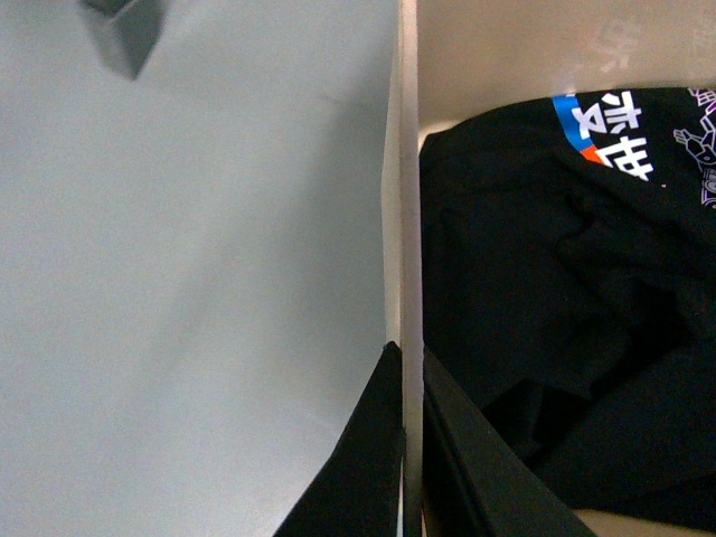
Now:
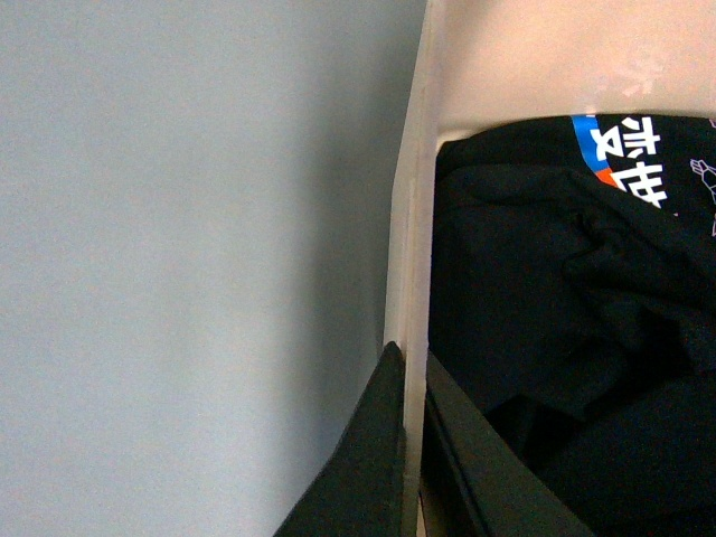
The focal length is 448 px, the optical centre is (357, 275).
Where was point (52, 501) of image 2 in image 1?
out of view
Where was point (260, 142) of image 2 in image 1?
[262, 228]
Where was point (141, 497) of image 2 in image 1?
out of view
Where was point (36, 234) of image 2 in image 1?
[70, 322]
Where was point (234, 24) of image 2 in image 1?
[235, 133]
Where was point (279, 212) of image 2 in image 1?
[282, 286]
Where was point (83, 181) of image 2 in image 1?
[111, 273]
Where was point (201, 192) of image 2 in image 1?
[214, 275]
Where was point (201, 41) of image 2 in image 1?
[208, 150]
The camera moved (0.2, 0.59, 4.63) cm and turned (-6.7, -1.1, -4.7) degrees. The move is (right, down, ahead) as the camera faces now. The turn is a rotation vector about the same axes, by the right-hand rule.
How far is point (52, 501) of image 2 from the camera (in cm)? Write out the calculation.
Same point in image 1: out of view, so can't triangulate
Estimated depth ≈ 28.8 cm
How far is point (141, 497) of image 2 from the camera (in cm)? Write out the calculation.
Same point in image 1: out of view, so can't triangulate
Estimated depth ≈ 29.2 cm
